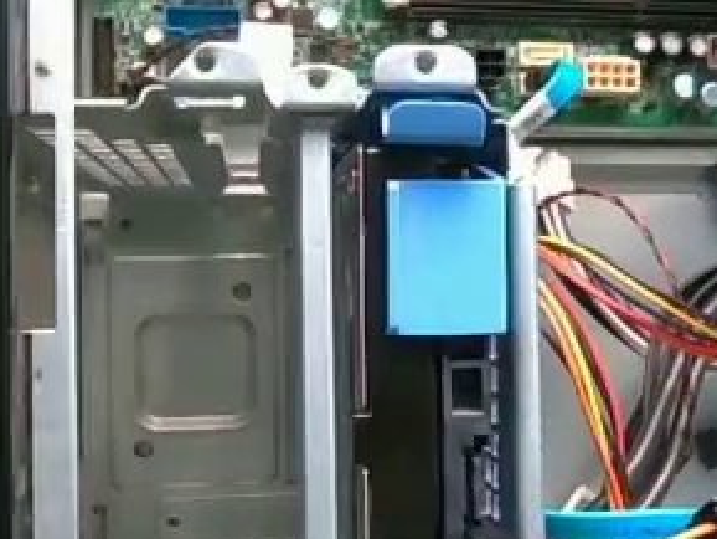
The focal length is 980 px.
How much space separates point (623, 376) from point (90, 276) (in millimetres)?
175

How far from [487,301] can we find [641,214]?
7.06 inches

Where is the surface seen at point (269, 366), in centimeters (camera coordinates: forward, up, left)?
(31.4, -3.1, 2.8)

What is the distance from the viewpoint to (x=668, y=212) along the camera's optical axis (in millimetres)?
327

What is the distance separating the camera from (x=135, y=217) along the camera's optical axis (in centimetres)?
31.0

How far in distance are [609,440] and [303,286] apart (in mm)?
119

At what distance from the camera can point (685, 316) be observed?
0.802ft

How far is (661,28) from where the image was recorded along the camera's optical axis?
31.1cm

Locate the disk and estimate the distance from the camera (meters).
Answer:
(442,388), 0.168 meters

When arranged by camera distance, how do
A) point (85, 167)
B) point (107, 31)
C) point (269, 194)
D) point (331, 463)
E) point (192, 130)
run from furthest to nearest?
point (269, 194), point (107, 31), point (85, 167), point (192, 130), point (331, 463)

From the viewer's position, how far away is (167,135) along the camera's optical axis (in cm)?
19.4

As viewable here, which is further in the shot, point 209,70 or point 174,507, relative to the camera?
point 174,507

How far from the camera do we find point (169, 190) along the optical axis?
303mm

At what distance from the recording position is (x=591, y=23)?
12.10 inches

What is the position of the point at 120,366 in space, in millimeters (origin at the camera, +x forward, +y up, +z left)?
(310, -30, 74)

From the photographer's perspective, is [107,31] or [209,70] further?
[107,31]

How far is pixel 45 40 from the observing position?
14.8cm

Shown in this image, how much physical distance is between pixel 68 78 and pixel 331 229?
0.157 feet
